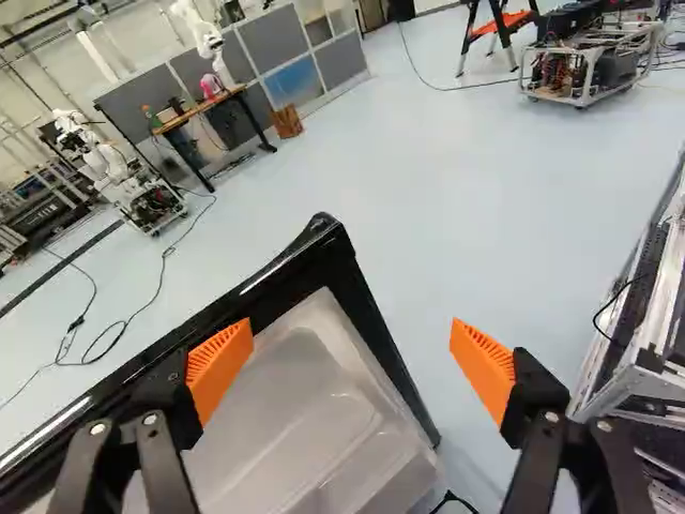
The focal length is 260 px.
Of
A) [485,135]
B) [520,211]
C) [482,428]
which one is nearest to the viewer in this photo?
[482,428]

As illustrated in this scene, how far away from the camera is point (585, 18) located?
57.28 inches

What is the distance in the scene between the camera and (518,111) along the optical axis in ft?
6.04

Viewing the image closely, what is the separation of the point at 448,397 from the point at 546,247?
73.8 centimetres

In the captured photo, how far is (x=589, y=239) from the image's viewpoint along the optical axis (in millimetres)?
1006

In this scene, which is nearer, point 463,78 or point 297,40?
point 463,78

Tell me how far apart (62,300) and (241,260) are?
6.681 feet

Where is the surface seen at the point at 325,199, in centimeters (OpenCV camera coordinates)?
(-20.3, -50.6, 191.3)

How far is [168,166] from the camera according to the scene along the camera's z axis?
2.98m

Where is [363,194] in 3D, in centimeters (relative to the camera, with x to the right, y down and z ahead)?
(7.2, -51.2, 179.4)

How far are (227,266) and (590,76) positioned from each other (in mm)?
2465

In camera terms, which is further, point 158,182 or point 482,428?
point 158,182

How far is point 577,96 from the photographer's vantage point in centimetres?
152.1

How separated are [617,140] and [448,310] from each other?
1.37 m

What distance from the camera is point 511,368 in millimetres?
130

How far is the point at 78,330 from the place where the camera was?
1844mm

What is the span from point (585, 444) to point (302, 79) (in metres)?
4.29

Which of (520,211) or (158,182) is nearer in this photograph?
(520,211)

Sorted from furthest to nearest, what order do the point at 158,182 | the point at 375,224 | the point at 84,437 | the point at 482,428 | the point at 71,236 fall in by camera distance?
1. the point at 71,236
2. the point at 158,182
3. the point at 375,224
4. the point at 482,428
5. the point at 84,437

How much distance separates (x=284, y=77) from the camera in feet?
10.83

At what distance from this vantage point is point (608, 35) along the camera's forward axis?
4.797 feet

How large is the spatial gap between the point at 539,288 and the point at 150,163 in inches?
139.86

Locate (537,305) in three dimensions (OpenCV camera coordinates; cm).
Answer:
(65.6, 13.6, 90.3)
